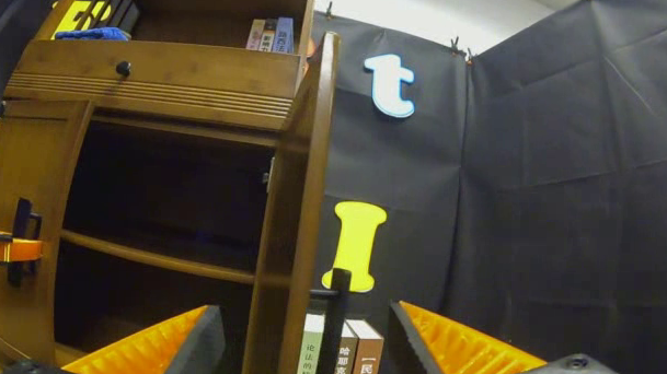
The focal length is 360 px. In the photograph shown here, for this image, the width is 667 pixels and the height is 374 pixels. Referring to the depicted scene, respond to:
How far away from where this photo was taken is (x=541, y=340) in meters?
0.71

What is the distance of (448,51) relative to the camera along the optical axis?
1361 millimetres

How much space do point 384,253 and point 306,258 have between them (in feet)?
3.15

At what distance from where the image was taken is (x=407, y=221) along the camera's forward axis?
1.14 m

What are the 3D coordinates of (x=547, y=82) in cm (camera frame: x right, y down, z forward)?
(68.2, -34.7, 91.9)

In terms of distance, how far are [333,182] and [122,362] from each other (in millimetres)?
1036

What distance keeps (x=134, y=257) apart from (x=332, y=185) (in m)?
0.73

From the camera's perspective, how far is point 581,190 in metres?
0.74

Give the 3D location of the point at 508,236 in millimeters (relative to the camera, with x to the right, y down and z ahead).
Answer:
(511, 176, 934)

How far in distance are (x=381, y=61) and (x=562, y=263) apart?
0.99 m

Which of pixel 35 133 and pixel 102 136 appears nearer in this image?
pixel 35 133

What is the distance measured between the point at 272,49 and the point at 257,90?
0.37 metres

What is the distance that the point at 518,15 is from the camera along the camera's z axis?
2.11m

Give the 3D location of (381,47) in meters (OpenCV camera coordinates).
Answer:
(0.201, -0.622, 1.289)

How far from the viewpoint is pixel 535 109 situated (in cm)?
95.6

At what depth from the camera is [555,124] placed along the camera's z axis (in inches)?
34.13

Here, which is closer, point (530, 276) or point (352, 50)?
point (530, 276)

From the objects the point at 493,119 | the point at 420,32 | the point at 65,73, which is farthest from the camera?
the point at 420,32

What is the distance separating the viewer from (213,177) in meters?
0.84

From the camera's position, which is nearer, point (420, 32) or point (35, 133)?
point (35, 133)

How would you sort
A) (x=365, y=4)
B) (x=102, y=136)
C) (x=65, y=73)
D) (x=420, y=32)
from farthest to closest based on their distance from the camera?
1. (x=365, y=4)
2. (x=420, y=32)
3. (x=102, y=136)
4. (x=65, y=73)

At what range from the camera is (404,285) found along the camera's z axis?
3.636ft

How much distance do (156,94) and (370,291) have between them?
91.1 cm
